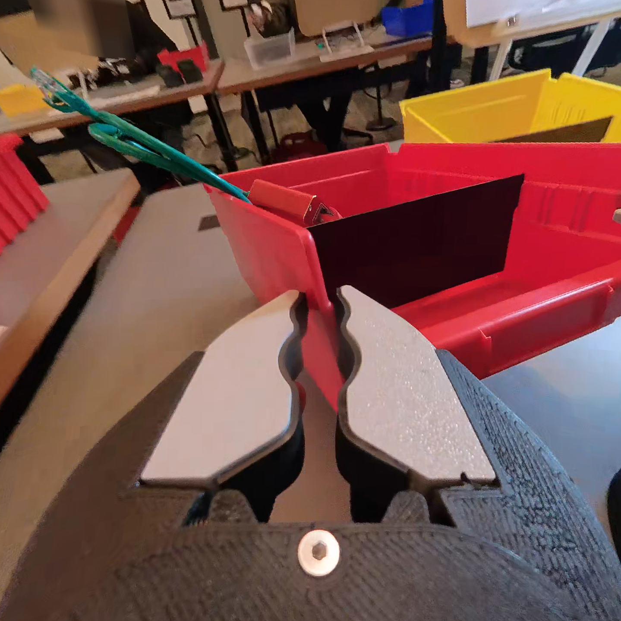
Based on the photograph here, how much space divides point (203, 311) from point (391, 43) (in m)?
1.678

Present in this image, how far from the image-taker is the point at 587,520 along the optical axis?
0.056 meters

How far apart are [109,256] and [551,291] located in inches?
22.93

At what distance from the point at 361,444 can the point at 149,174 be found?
2.292m

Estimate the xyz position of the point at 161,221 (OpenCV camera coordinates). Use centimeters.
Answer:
(-24.7, -14.7, 58.7)

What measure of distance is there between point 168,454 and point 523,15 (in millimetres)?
641

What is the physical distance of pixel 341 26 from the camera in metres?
1.534

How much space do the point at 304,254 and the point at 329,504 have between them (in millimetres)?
177

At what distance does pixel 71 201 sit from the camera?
1.866 feet

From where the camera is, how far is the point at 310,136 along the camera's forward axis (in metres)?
2.269

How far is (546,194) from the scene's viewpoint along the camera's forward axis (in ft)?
0.748

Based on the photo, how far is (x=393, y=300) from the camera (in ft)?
0.789

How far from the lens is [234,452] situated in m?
0.068

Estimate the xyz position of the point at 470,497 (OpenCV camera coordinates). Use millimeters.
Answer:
(28, 33, 60)

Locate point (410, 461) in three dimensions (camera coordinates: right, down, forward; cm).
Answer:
(1.9, 2.9, 6.5)

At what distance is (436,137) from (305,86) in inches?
58.04

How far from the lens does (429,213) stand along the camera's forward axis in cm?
21.8

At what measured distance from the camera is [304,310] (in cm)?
12.3
